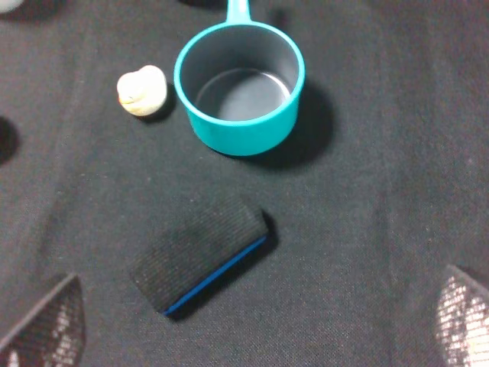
Query: Would you say the black sponge is wider than 10 cm? (yes/no)
Result: No
Query: In this photo, which way must the black sponge travel vertically to reach the teal saucepan: up or down?
Result: Up
